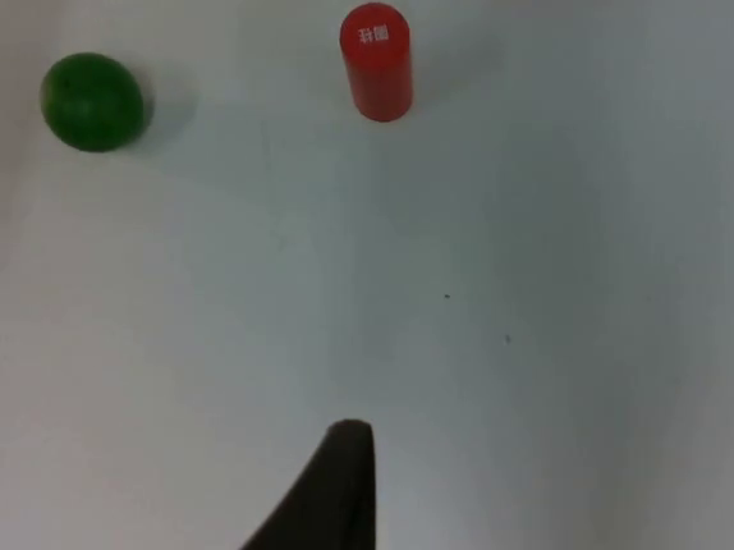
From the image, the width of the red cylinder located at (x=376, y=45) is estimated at 0.03 meters.
